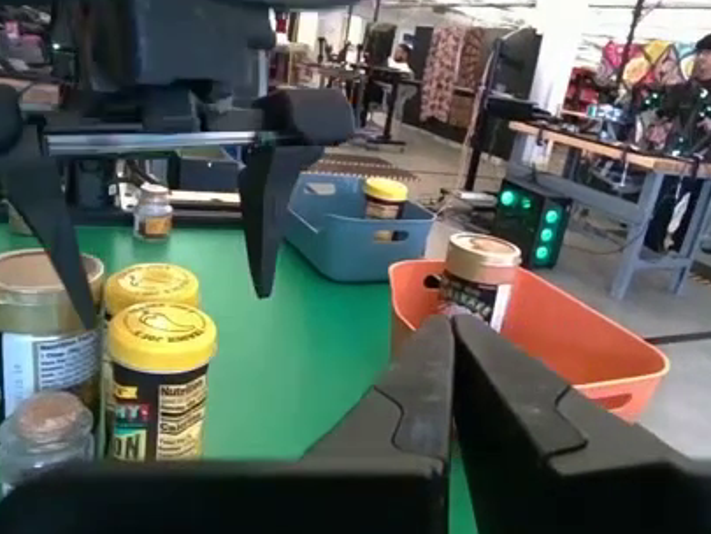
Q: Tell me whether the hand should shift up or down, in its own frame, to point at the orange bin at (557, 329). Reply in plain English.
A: It's down in the gripper's frame.
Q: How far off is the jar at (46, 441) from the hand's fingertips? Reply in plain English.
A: It's 23.9 cm.
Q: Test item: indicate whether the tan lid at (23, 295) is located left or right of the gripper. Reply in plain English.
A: Easy: left.
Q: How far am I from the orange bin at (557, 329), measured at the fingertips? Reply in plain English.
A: I'd put it at 40.9 cm.
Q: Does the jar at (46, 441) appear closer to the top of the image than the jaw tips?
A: No.
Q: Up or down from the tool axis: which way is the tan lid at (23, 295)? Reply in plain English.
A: Move the gripper down.
